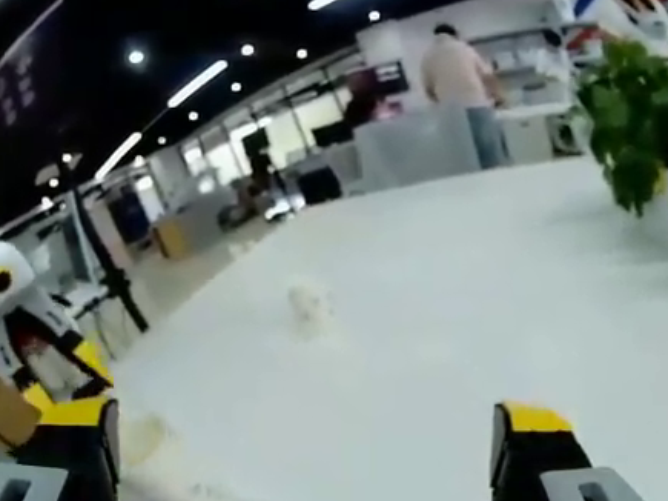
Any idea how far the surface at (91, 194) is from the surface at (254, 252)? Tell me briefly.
About 5454 mm.
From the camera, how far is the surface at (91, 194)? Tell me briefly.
Approximately 4552 mm.
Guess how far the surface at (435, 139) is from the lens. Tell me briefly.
Close to 1065 mm.
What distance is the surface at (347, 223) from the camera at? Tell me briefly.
The depth is 943 mm.
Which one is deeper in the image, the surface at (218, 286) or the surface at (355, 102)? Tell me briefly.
The surface at (355, 102) is the farther one.
